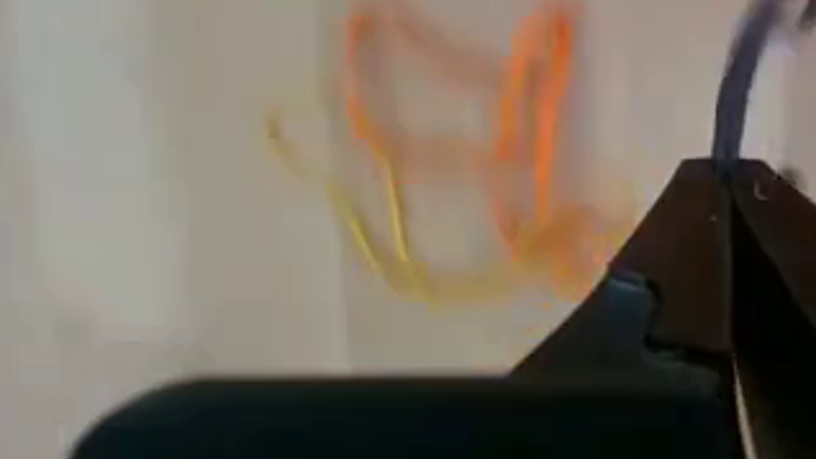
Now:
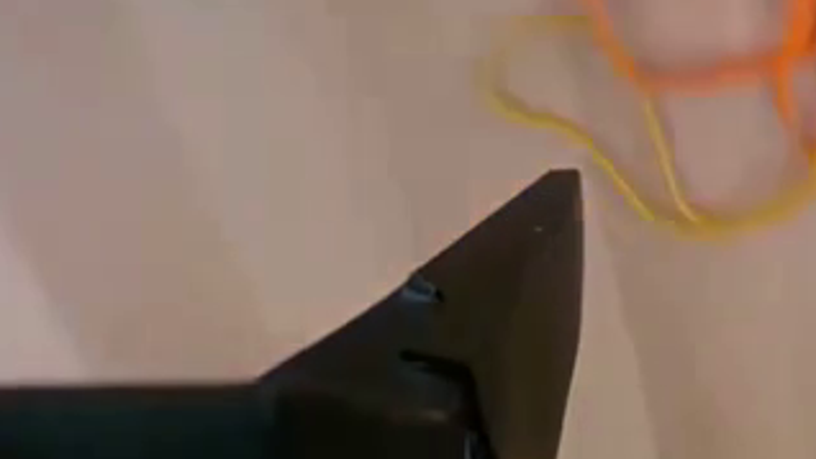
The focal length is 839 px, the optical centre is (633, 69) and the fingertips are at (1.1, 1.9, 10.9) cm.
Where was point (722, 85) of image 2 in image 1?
[451, 173]
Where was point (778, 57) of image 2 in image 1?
[497, 158]
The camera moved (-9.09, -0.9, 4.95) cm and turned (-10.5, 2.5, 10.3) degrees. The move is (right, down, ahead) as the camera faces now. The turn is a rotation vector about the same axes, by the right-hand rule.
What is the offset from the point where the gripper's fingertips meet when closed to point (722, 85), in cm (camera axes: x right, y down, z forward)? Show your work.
Match in image 1: (451, 173)
Lens distortion: small
With the camera's turn undone = (451, 173) rotated by (10.5, -2.5, -10.3) degrees = (422, 54)
Disparity in x = 422 − 722 = -300 px
Pixels from centre = 422 − 633 = -211 px
Depth = (focal length × move right − pixels from centre × move ahead) ÷ disparity = (839 × (-9.09) − (-211) × 4.95) ÷ (-300) = (-7626.51 − (-1044.45)) ÷ (-300) = -6582.06 ÷ (-300) = 21.9 cm
Right of the camera = (x − centre x) × depth ÷ focal length = (722 − 633) × 21.9 ÷ 839 = 2.3 cm
Down from the camera = (y − centre y) × depth ÷ focal length = (85 − 69) × 21.9 ÷ 839 = 0.4 cm
Offset = (right, down, depth) − fingertips = (2.3, 0.4, 21.9) − (1.1, 1.9, 10.9) = (1.2, -1.5, 11.0) cm
Would the fingertips close on that exact spot? no
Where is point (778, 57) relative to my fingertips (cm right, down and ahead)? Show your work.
Match in image 1: (497, 158)
Lens distortion: small
With the camera's turn undone = (497, 158) rotated by (10.5, -2.5, -10.3) degrees = (464, 31)
Disparity in x = 464 − 778 = -314 px
Pixels from centre = 464 − 633 = -169 px
Depth = (focal length × move right − pixels from centre × move ahead) ÷ disparity = (839 × (-9.09) − (-169) × 4.95) ÷ (-314) = (-7626.51 − (-836.55)) ÷ (-314) = -6789.96 ÷ (-314) = 21.6 cm
Right of the camera = (x − centre x) × depth ÷ focal length = (778 − 633) × 21.6 ÷ 839 = 3.7 cm
Down from the camera = (y − centre y) × depth ÷ focal length = (57 − 69) × 21.6 ÷ 839 = -0.3 cm
Offset = (right, down, depth) − fingertips = (3.7, -0.3, 21.6) − (1.1, 1.9, 10.9) = (2.6, -2.2, 10.7) cm
Would the fingertips close on that exact spot? no
